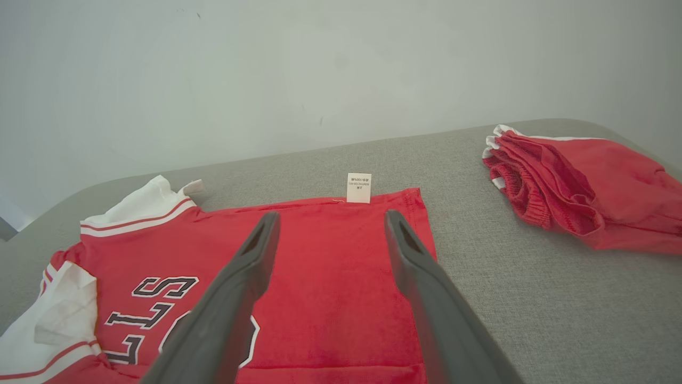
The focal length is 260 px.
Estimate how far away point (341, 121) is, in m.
0.586
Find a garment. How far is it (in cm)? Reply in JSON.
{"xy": [586, 188], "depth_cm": 19.7}
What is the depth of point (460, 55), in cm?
49.0
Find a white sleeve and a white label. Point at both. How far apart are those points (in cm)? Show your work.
White sleeve: pixel (60, 328), depth ≈ 21.1 cm
White label: pixel (358, 192), depth ≈ 28.2 cm
Offset across the image ≈ 28.8 cm
Depth offset = 28.2 - 21.1 = 7.1 cm
Total distance = √(offset across the image² + depth offset²) = √(28.8² + 7.1²) = 29.7 cm
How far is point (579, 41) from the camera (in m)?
0.453
